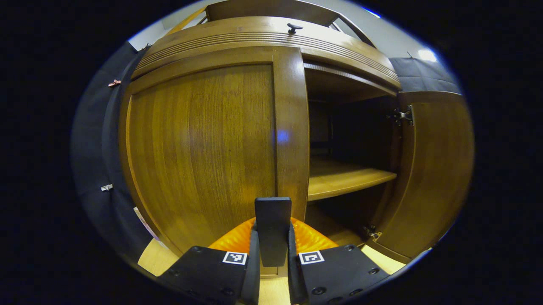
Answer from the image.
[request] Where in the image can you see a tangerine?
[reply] I can't find the tangerine in this picture.
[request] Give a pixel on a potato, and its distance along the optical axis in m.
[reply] I'd need a view that shows the potato, and this one doesn't.
